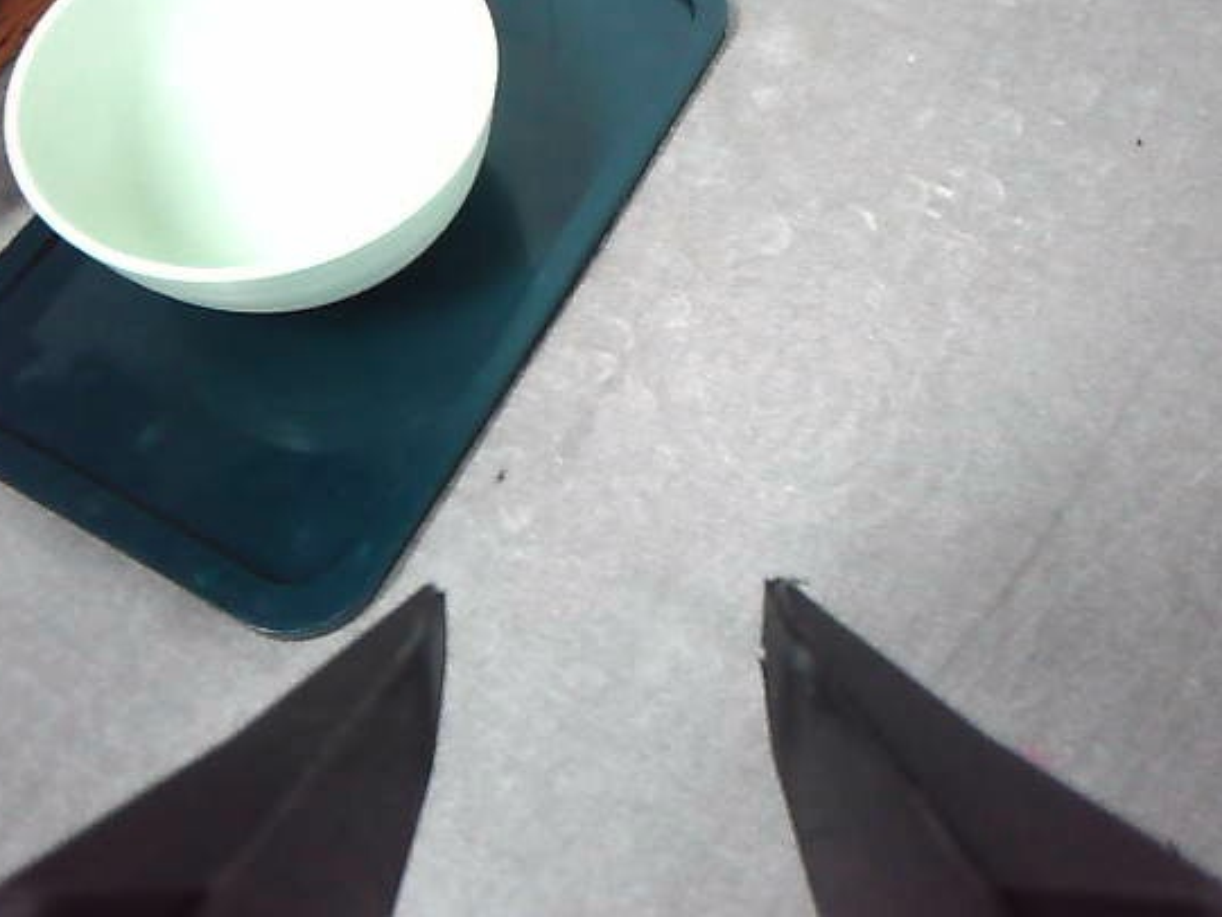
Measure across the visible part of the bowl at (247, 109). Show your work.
True size ≈ 13.0 cm
Edge pixels: (17, 65), (486, 138)
Size in pixels = sqrt((486 - 17)^2 + (138 - 65)^2) = 475 px
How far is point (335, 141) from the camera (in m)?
0.333
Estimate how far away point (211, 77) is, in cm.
32.6
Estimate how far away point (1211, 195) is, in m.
0.331
